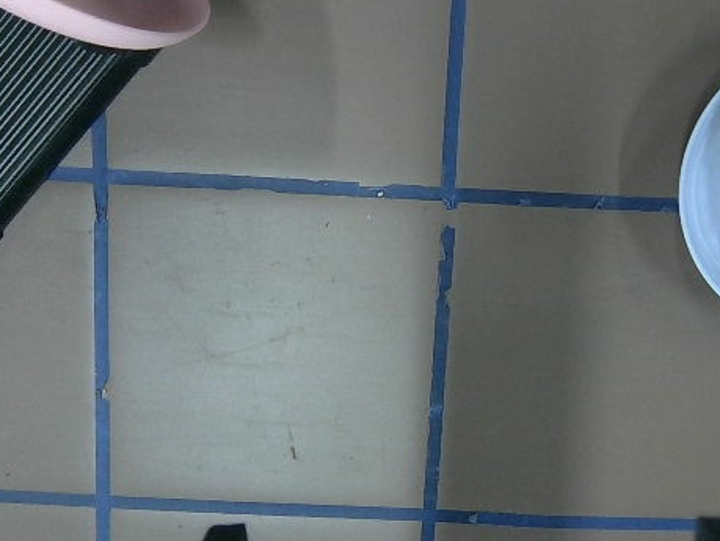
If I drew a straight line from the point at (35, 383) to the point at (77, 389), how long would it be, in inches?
Close to 1.2 inches.
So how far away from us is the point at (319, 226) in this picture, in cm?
Looks like 50.9 centimetres.
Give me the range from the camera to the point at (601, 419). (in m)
Its depth is about 0.521 metres.
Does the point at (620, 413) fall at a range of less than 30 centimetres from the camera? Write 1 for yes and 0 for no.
0
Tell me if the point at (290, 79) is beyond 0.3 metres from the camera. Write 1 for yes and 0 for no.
1
